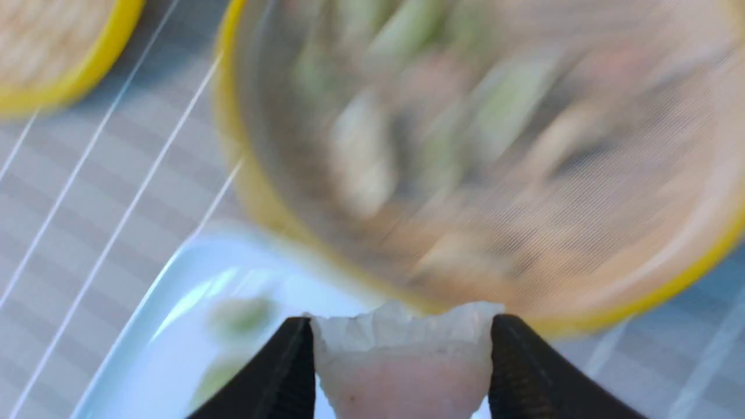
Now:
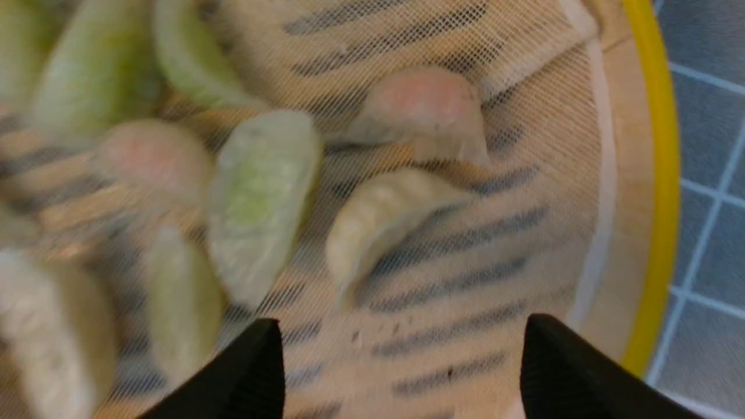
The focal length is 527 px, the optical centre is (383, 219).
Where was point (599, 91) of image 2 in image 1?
out of view
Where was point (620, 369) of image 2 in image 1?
on the gripper
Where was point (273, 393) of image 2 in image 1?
on the gripper
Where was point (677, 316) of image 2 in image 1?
out of view
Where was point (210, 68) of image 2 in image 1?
out of view
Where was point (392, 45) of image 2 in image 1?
out of view
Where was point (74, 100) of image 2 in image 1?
out of view
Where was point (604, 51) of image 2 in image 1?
out of view
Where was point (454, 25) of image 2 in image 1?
out of view
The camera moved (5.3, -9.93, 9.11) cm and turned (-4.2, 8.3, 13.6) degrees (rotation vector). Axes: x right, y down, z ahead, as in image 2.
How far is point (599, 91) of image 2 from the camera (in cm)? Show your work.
Match in image 1: out of view, so can't triangulate
Depth ≈ 15.7 cm
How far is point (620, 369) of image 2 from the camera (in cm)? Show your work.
Match in image 1: it moves with the camera, so can't triangulate
Depth ≈ 9.0 cm
